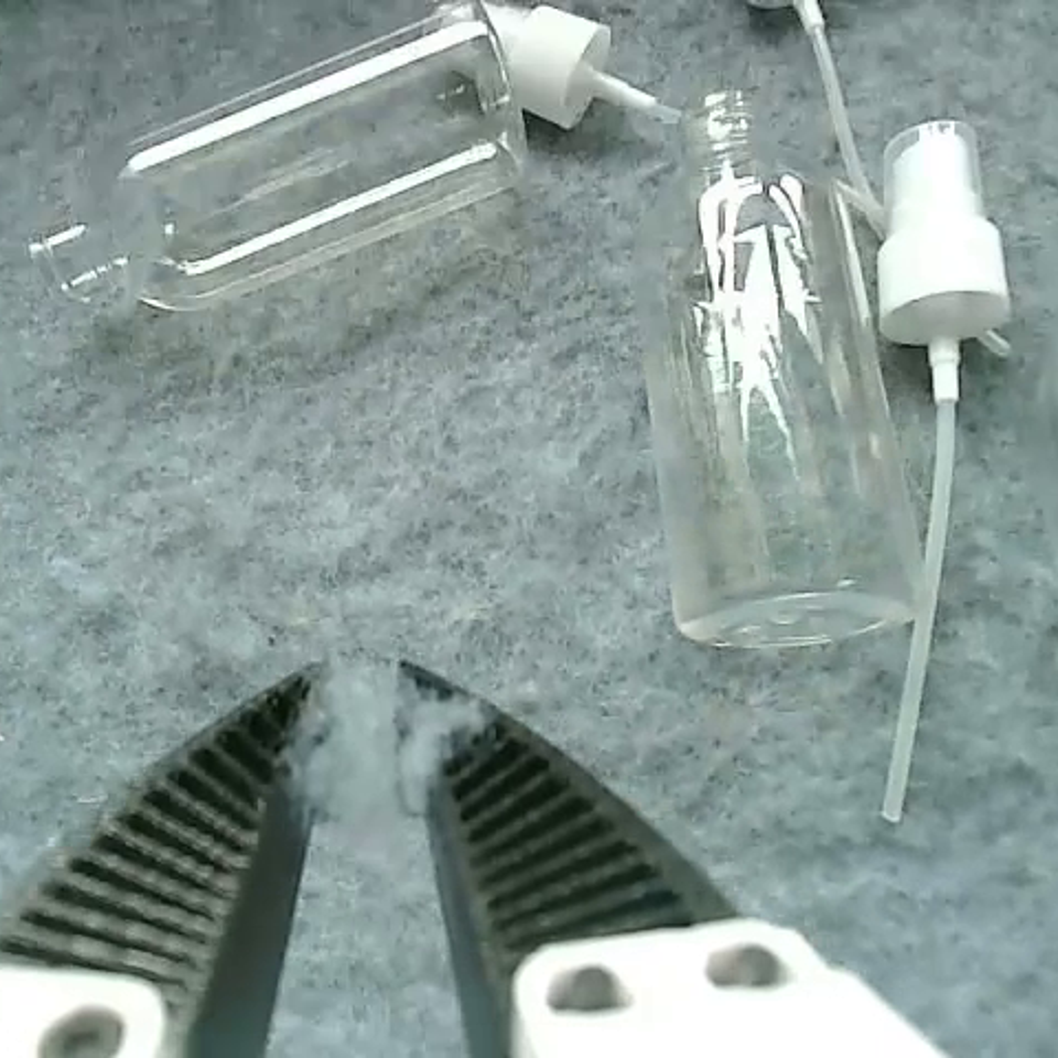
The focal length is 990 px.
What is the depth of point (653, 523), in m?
0.206
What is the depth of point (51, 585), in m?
0.227
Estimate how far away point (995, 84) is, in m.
0.222
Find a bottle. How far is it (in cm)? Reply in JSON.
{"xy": [790, 516], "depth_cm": 17.1}
